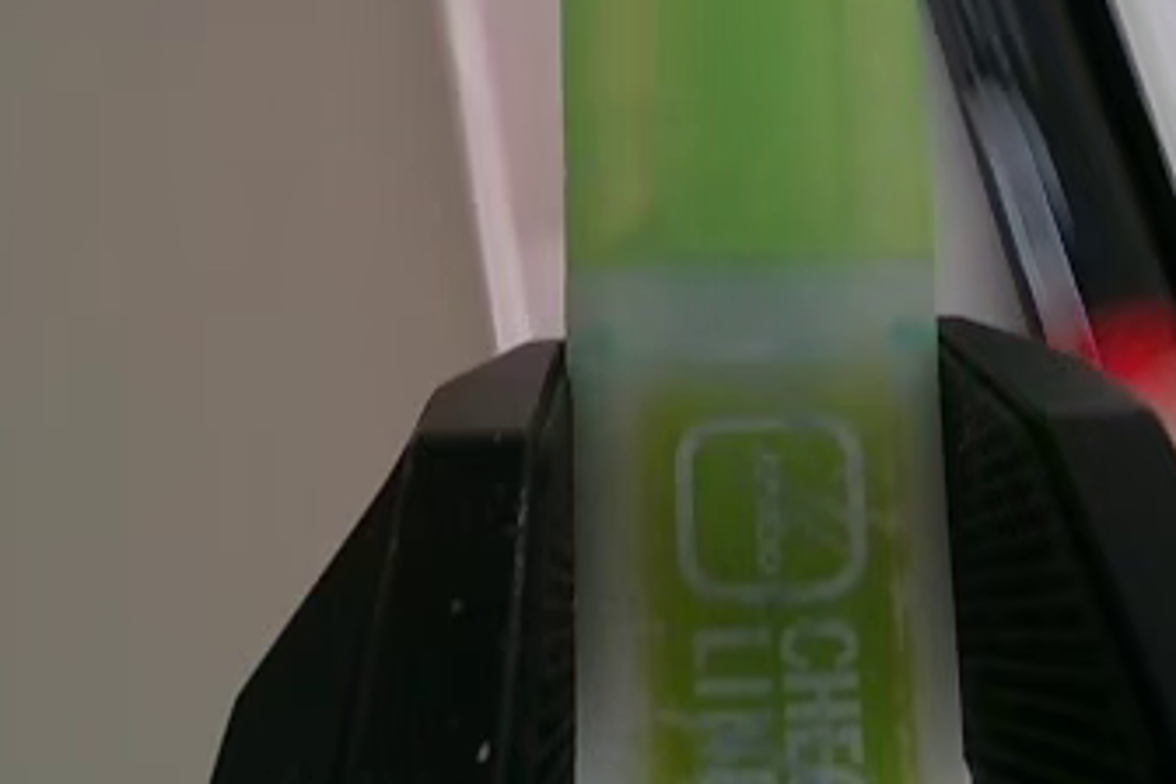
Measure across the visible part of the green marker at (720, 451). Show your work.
Physical size ≈ 2.3 cm
Edges: (579, 453), (936, 450)
Size in the image = sqrt((936 - 579)^2 + (453 - 450)^2) = 357 px
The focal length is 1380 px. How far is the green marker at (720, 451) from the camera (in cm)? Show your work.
Distance from the camera = focal length * physical size / size in the image = 1380 * 2.3 / 357 = 8.9 cm
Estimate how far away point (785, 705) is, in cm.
8.3
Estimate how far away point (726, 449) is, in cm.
8.7
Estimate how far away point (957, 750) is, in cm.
8.4
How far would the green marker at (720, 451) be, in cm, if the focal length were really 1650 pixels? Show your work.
Distance from the camera = focal length * physical size / size in the image = 1650 * 2.3 / 357 = 10.6 cm
